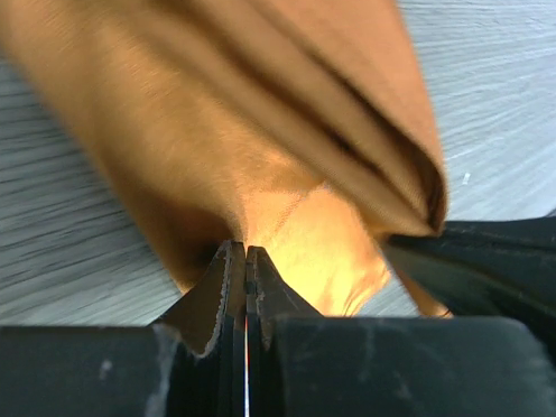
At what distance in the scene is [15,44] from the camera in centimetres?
8.6

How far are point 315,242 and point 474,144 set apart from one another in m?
0.154

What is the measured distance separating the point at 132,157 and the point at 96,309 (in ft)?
0.156

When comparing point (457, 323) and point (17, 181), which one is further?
point (17, 181)

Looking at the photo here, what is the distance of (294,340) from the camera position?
1.37 inches

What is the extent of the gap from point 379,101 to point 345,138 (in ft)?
0.047

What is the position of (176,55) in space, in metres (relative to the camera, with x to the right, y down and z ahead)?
(-0.025, -0.038, 0.106)

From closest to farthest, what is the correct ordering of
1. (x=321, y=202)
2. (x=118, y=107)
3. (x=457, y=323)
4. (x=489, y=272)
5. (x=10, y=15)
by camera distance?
1. (x=457, y=323)
2. (x=10, y=15)
3. (x=118, y=107)
4. (x=489, y=272)
5. (x=321, y=202)

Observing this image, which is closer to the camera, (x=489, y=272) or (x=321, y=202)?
(x=489, y=272)

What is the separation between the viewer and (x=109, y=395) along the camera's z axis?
31 millimetres

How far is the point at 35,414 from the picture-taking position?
0.097 ft

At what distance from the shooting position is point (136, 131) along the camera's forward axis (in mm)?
109

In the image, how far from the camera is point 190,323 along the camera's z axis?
3.24 inches

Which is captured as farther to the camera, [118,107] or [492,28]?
[492,28]

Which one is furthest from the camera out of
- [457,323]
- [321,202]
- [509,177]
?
[509,177]

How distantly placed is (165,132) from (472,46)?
18.5cm

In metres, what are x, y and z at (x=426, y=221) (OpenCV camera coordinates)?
(0.052, 0.004, 0.157)

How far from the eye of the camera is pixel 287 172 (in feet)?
0.489

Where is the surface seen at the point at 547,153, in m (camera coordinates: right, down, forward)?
(0.236, -0.049, 0.395)

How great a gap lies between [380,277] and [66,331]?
21.3 centimetres

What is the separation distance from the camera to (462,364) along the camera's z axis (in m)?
0.033

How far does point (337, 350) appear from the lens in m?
0.033

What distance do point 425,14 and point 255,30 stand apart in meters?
0.113
